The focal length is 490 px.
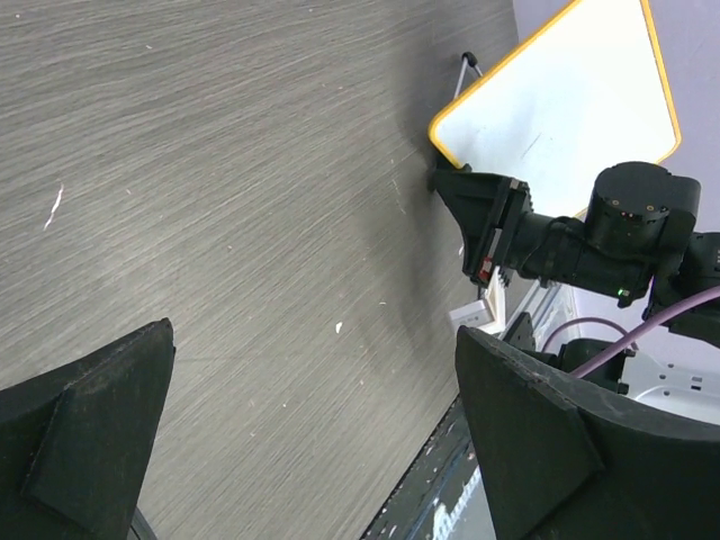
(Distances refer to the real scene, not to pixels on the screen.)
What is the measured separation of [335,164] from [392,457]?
28.9cm

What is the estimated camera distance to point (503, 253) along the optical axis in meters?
0.45

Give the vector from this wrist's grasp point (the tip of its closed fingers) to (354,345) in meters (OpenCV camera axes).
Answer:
(0.009, 0.049, 0.289)

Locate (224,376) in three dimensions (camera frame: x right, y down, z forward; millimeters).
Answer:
(-94, 73, 327)

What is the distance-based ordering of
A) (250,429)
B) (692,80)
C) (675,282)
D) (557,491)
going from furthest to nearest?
(692,80)
(675,282)
(250,429)
(557,491)

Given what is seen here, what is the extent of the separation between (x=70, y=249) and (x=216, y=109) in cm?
13.3

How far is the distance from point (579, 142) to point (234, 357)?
1.422 feet

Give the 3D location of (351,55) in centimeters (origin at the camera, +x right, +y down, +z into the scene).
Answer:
(-0.8, -18.7, 42.5)

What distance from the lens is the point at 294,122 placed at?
1.223ft

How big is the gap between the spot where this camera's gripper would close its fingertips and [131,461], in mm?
61

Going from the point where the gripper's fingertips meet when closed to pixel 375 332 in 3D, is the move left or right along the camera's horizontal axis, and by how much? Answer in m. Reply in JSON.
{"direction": "right", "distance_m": 0.028}

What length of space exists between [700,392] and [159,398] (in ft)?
1.93

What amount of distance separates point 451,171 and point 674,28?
0.39 m

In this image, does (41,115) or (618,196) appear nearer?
(41,115)

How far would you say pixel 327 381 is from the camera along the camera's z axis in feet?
1.34

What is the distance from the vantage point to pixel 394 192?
0.48 m

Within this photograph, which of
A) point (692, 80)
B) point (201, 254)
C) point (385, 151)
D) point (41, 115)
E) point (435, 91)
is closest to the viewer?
point (41, 115)

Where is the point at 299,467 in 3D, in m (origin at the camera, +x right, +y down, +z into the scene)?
(-0.049, 0.159, 0.386)

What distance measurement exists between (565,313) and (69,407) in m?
0.90

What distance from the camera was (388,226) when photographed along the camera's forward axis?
0.47m

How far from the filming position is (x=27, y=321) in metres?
0.23

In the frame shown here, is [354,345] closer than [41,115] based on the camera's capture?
No

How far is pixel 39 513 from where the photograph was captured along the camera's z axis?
0.07 m

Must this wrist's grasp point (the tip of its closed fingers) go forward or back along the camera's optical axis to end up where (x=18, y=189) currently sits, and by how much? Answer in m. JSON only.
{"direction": "forward", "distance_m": 0.079}

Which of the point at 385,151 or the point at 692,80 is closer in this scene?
the point at 385,151

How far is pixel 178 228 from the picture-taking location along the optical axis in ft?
0.98

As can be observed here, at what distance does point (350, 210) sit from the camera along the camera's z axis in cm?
42.8
